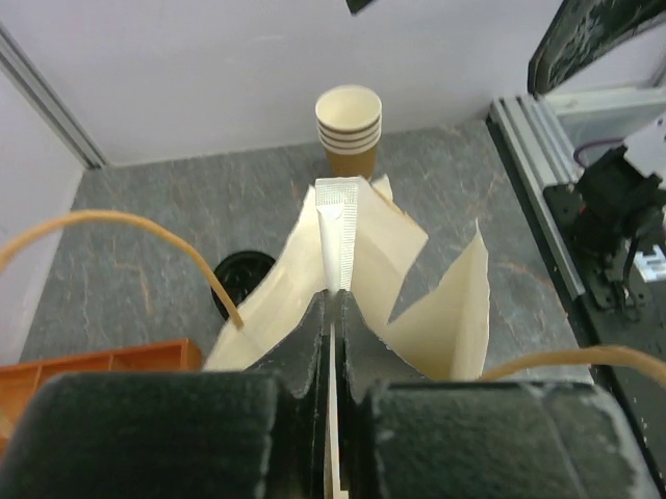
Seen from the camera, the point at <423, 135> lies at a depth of 27.2 in.
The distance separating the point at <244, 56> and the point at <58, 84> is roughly 11.3 in.
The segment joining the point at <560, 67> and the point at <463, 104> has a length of 26.1 in.
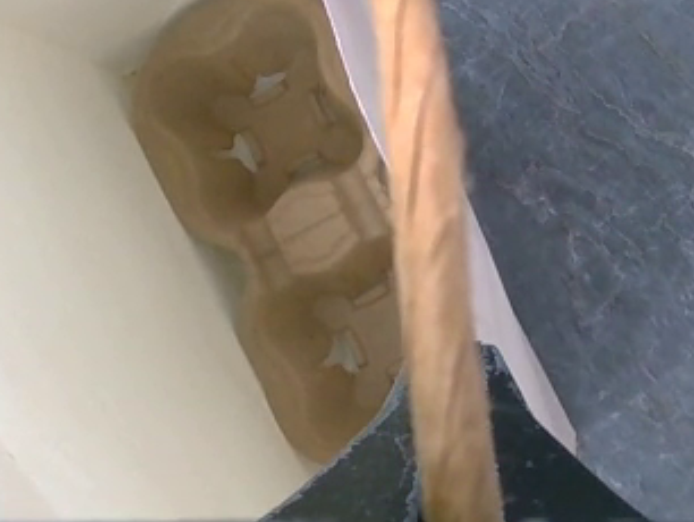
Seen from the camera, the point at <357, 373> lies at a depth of 15.2 in.
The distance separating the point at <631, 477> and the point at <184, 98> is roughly 10.8 in.
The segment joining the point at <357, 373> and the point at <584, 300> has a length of 4.8 in.
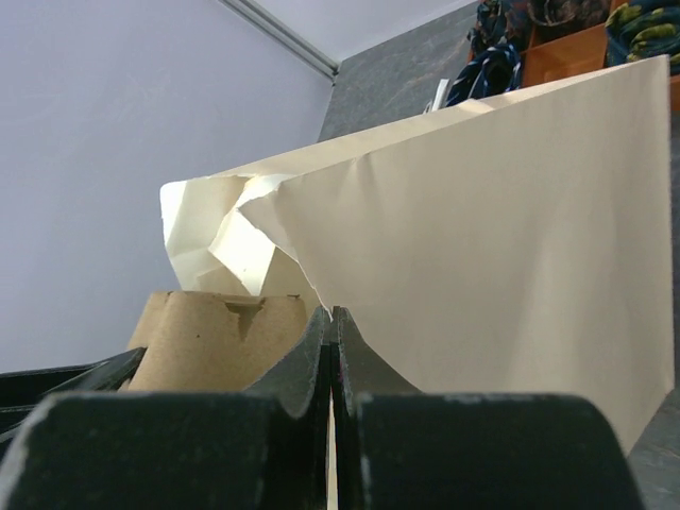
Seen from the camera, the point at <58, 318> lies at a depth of 27.6 in.
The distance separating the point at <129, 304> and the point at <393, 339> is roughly 28.7 in.
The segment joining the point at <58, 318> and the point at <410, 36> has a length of 31.3 in.
